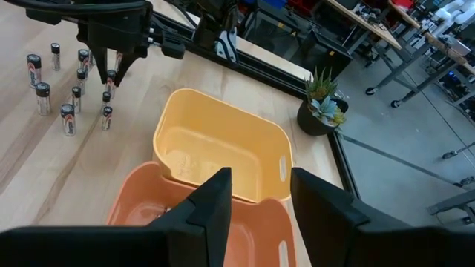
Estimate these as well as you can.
1. Depth to the yellow tray at pixel [211, 136], please.
1) 0.089 m 2) 0.192 m 3) 0.414 m
3
2. Which way is the copper-topped dark cylindrical battery at pixel [55, 45] from the fingertips, left or right, and how far?
1) 0.266 m right 2) 0.266 m left
2
3. Robot self-check: advance 0.097 m in gripper direction; still short of the orange tray at pixel [151, 193]?
1) No 2) Yes
2
